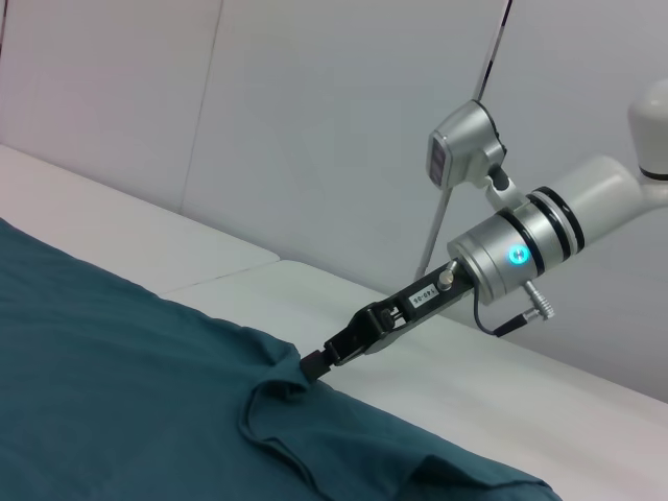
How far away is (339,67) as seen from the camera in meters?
0.837

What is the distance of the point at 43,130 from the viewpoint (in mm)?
1034

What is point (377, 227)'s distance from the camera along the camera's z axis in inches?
33.36

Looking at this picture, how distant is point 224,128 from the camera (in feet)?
2.994

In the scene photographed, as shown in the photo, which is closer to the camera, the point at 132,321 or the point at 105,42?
the point at 132,321

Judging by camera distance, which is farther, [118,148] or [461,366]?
[118,148]

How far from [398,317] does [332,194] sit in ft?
1.400

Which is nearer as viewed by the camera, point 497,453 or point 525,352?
point 497,453

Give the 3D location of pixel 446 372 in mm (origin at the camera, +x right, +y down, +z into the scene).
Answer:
(118, 116, 630)

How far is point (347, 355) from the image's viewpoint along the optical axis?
472 mm

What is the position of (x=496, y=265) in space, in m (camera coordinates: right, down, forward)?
(0.122, 0.008, 0.458)

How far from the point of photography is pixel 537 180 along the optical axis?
76.5 centimetres

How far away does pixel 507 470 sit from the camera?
43.4cm

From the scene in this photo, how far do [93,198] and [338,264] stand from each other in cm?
35.7

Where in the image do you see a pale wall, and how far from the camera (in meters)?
[313, 126], 0.862 meters

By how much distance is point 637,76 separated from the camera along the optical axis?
71.2 cm

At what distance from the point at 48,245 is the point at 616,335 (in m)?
0.638

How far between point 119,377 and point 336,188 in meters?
0.479
